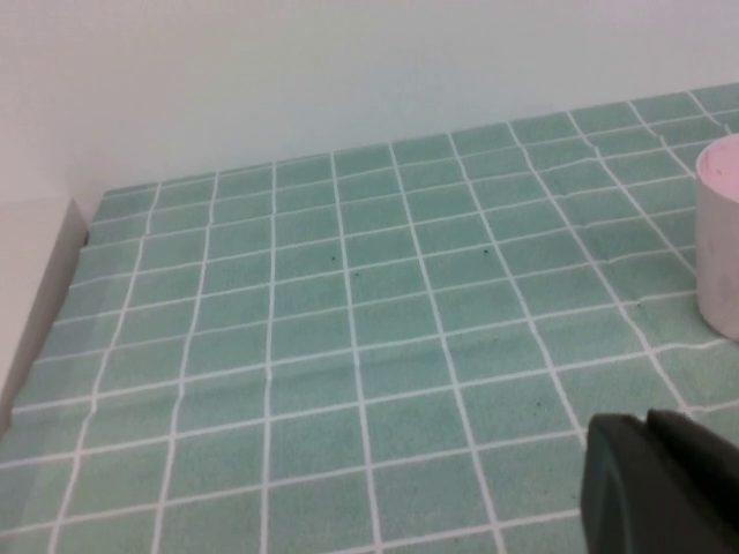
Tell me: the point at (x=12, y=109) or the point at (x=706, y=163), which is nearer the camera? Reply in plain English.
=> I'd say the point at (x=706, y=163).
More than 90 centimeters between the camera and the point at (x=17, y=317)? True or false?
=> false
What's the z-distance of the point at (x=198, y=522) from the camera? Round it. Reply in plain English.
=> Looks like 30 centimeters.
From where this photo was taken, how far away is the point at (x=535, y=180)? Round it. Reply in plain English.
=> Roughly 47 centimeters.
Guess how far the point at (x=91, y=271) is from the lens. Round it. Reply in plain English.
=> Estimated at 47 centimeters.
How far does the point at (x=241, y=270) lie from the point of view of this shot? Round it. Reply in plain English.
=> Depth: 44 centimeters.
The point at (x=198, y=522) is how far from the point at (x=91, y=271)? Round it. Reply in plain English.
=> Just about 23 centimeters.
